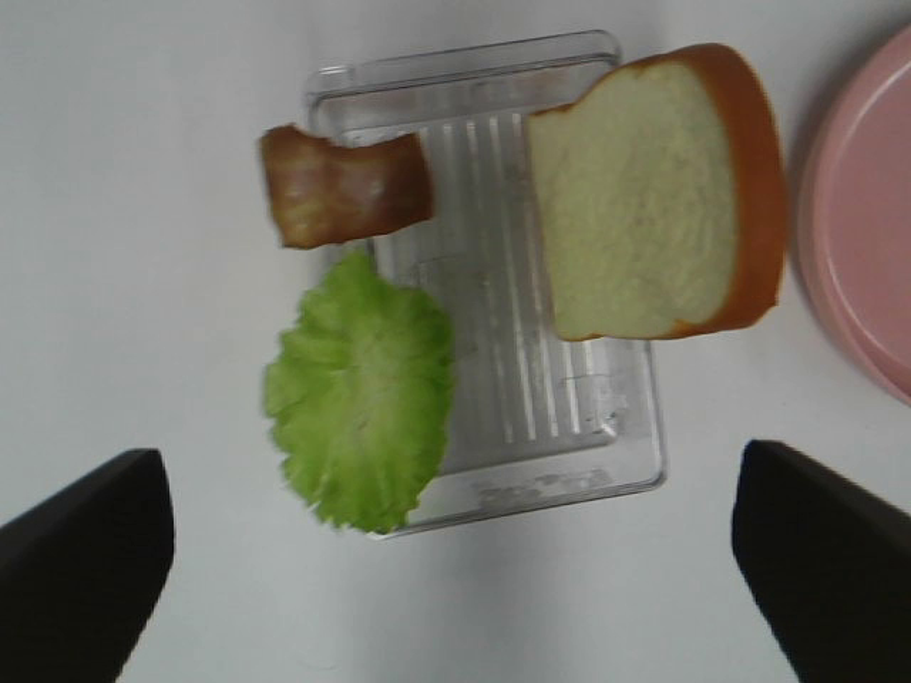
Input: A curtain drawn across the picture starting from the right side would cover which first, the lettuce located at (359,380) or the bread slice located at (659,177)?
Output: the bread slice
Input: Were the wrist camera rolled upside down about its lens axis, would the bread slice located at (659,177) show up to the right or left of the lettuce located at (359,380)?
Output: left
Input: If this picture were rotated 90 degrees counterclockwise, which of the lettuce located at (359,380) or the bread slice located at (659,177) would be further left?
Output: the bread slice
